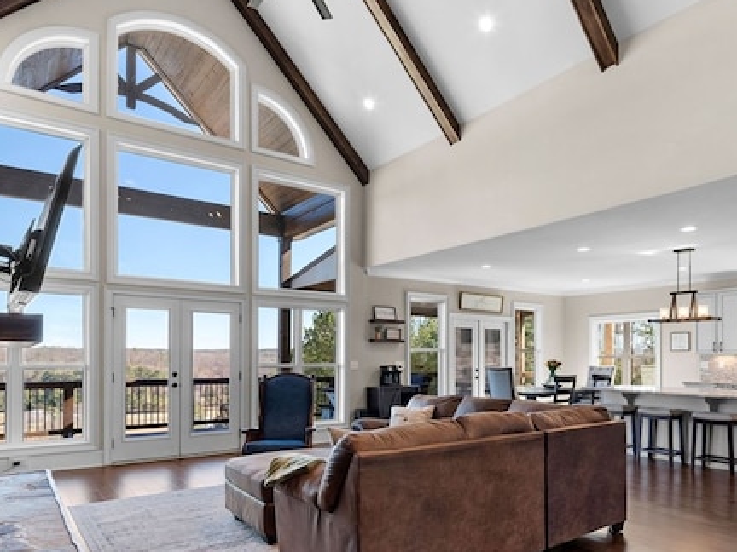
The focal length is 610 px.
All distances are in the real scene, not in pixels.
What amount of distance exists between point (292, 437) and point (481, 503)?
3101mm

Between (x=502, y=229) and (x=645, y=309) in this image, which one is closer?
(x=502, y=229)

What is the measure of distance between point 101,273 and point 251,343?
2053 mm

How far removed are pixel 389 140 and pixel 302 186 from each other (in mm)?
1457

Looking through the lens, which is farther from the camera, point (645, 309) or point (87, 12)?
point (645, 309)

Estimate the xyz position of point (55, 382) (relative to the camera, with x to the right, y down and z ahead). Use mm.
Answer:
(-3503, 1198, 7372)

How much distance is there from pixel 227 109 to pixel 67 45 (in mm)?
2007

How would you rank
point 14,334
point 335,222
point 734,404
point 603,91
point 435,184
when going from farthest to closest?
1. point 335,222
2. point 435,184
3. point 734,404
4. point 603,91
5. point 14,334

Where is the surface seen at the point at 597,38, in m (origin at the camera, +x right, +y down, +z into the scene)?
(2.13, -2.21, 5.48)

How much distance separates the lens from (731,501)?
509cm

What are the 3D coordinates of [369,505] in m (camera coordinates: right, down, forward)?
(0.01, 1.12, 3.04)

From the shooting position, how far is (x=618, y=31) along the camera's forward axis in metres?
5.52

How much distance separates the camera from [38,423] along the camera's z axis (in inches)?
285

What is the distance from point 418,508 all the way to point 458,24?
5463mm

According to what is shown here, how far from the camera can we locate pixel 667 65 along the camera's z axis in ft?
16.6

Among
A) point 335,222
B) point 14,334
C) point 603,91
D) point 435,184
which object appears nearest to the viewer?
point 14,334

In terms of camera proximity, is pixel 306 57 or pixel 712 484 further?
pixel 306 57

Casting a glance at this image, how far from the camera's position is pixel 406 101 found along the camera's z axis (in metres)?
8.10

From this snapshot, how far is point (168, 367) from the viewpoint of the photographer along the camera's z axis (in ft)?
26.1

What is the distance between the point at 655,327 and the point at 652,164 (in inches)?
249

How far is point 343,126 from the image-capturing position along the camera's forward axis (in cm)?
932

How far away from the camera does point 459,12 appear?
668 centimetres

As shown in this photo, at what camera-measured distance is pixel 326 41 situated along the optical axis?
27.2ft
